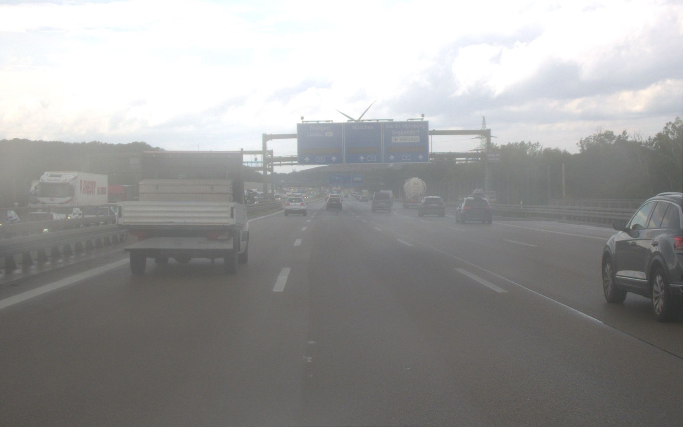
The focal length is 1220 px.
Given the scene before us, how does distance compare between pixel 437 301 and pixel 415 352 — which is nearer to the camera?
pixel 415 352

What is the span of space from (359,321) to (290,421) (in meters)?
6.41

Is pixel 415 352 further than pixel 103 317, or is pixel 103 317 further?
pixel 103 317

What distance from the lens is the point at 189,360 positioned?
11.0 meters

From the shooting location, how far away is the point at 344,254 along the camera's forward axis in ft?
97.3

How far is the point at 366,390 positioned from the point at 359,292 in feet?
30.2

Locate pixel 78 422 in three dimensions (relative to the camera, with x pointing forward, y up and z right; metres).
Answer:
(8.05, -1.40, -1.72)

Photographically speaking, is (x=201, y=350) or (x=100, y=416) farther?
(x=201, y=350)

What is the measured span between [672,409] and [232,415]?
10.3 ft

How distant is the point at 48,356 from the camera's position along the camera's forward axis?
1121 cm

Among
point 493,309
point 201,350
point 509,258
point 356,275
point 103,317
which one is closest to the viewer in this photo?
point 201,350

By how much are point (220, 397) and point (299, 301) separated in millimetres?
8051

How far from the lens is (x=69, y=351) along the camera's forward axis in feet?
37.9

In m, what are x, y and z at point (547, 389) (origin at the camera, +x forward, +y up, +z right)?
(9.58, -1.41, 1.64)

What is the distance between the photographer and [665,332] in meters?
13.4

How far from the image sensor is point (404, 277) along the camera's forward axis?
2204 cm

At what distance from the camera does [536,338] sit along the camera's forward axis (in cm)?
1300

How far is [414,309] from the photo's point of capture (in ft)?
51.9

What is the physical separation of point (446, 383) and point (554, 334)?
3.76m

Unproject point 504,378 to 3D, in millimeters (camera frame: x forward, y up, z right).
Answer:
(10223, -1409, 1386)

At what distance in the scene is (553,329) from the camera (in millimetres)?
13637

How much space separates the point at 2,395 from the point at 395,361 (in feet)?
11.8

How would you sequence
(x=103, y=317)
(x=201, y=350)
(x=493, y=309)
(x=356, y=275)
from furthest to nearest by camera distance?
(x=356, y=275)
(x=493, y=309)
(x=103, y=317)
(x=201, y=350)
